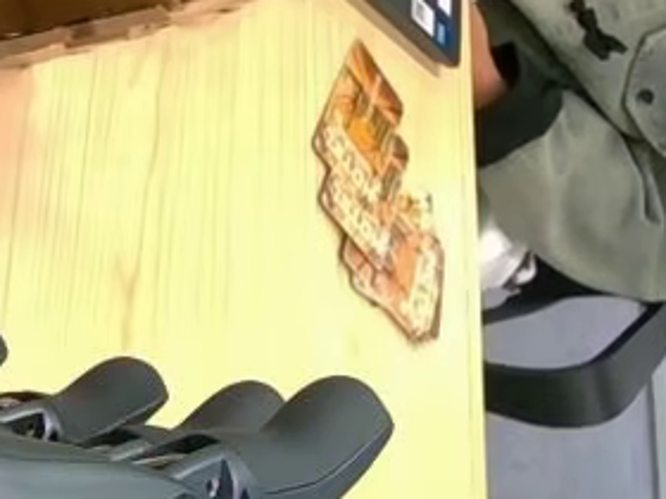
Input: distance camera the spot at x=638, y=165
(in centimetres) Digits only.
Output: 93.9
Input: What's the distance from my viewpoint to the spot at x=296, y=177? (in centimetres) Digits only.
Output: 47.8
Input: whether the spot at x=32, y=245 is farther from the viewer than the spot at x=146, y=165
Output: no
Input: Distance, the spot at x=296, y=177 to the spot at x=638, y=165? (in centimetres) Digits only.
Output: 53.5
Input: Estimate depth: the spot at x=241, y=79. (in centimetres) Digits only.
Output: 45.0
